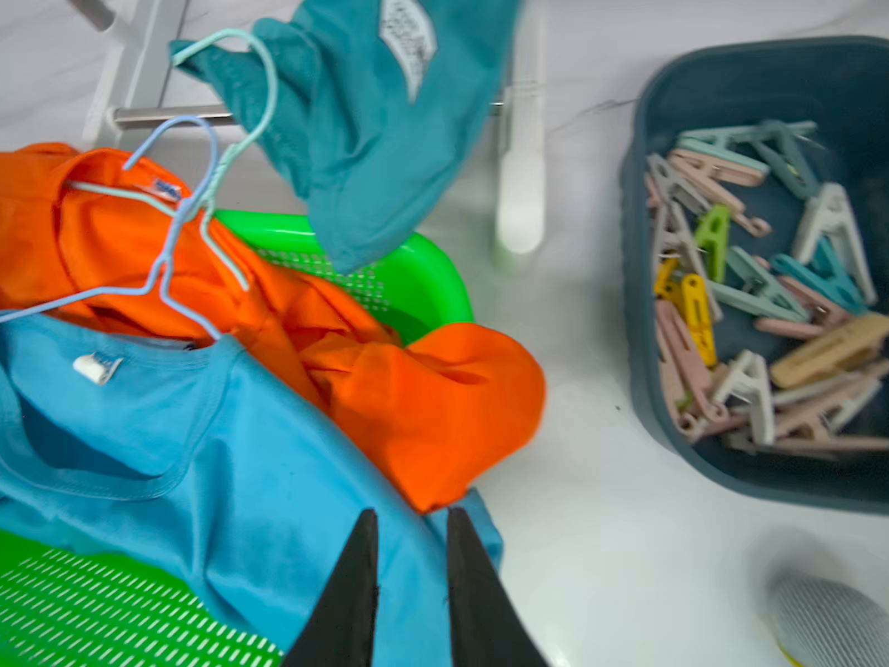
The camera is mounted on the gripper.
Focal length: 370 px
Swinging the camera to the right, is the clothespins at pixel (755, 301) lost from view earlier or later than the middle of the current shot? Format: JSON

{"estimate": "later"}

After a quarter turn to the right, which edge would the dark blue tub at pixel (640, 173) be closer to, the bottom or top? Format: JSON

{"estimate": "bottom"}

